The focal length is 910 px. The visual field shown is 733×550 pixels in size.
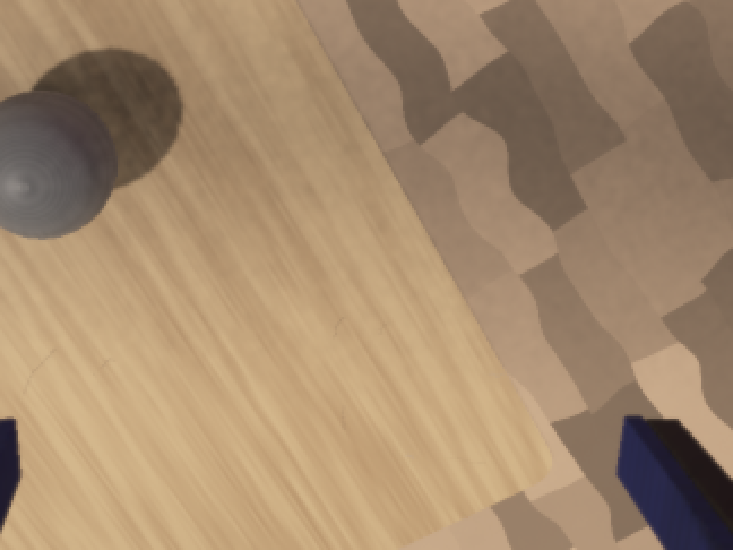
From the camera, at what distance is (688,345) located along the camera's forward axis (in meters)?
0.300

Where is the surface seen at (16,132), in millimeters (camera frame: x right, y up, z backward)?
(-86, 35, -213)

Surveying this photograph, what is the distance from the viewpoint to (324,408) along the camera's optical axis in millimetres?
294

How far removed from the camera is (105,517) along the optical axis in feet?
0.987

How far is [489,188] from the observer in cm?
27.2

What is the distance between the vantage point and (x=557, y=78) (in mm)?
261

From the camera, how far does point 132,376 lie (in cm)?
28.2

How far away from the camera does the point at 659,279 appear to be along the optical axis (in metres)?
0.290

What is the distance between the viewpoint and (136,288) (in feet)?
0.887

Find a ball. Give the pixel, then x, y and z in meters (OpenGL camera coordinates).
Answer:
[41, 164], at (-0.080, 0.027, -0.213)
